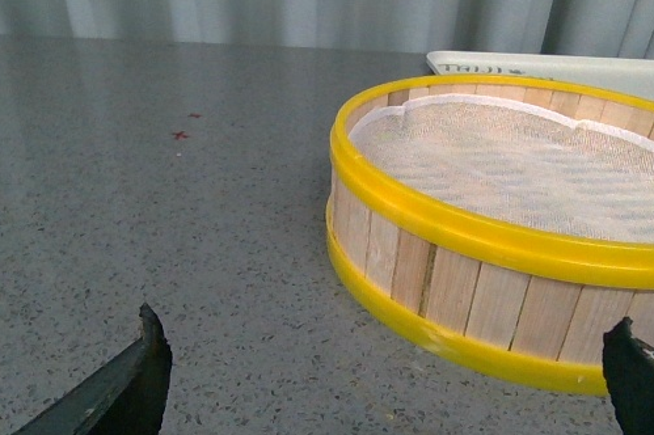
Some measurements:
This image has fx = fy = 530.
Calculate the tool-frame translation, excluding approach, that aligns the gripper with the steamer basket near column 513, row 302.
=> Right by 2.2 inches, down by 1.8 inches.
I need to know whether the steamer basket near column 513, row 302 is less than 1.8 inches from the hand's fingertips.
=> Nope.
